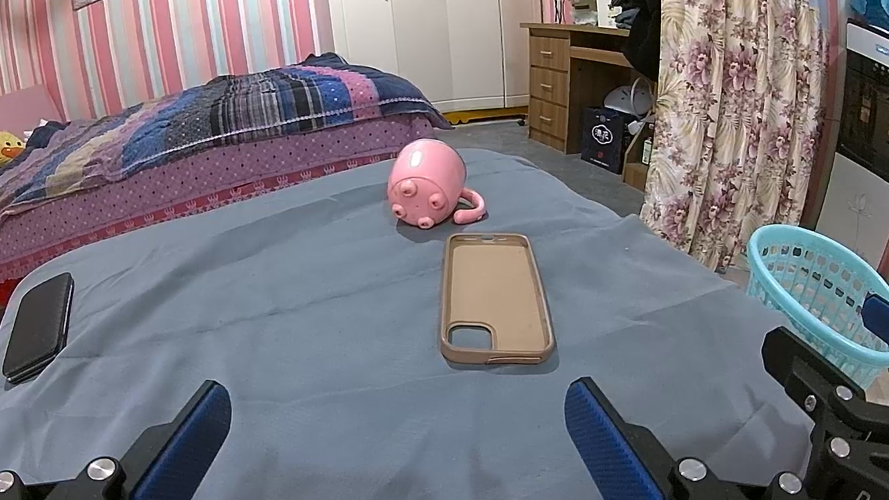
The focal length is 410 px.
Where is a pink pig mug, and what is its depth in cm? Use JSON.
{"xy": [429, 183], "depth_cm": 38.2}
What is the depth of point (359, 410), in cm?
23.1
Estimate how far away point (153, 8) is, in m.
2.166
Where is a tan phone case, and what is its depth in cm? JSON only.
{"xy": [495, 302], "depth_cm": 29.6}
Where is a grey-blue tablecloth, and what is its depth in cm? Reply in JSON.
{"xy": [328, 444], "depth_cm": 21.1}
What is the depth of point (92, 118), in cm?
237.0
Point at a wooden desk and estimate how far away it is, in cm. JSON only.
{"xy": [581, 80], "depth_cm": 187.2}
